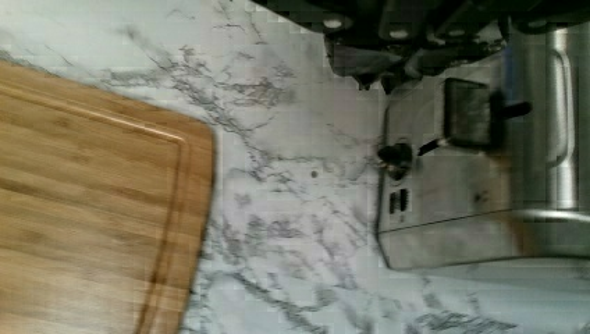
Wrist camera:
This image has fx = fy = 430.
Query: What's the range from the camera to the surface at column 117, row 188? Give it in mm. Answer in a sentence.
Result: The surface at column 117, row 188 has a depth from the camera of 304mm.
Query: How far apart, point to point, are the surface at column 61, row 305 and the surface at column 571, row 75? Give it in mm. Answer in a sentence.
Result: The segment joining the surface at column 61, row 305 and the surface at column 571, row 75 has a length of 328mm.
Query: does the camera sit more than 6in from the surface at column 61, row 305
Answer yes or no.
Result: yes
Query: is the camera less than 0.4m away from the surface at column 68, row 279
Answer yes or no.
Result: yes
